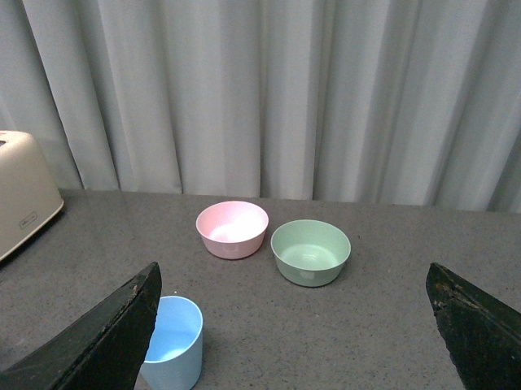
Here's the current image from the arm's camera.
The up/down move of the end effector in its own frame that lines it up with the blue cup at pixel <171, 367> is 215 mm down.
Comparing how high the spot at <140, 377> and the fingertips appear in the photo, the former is lower.
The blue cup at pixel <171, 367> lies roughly 255 mm from the fingertips.
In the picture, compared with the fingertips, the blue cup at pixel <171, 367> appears lower.
